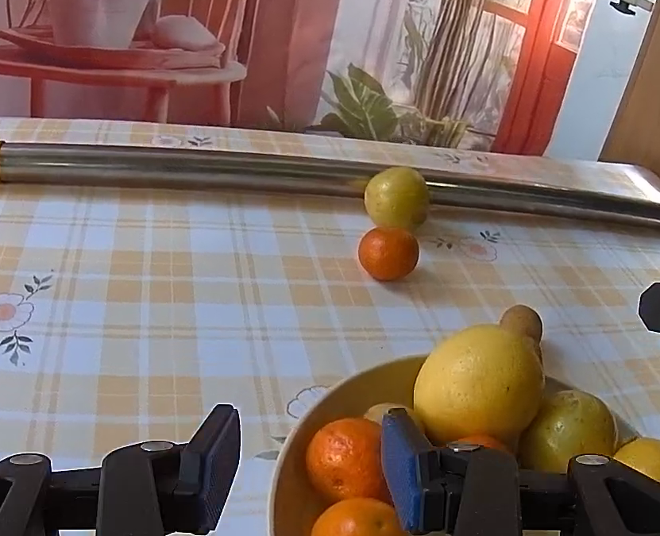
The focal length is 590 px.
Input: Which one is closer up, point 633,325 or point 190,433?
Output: Point 190,433
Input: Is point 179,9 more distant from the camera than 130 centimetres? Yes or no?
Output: No
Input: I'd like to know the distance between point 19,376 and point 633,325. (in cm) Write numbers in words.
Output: Thirty-nine centimetres
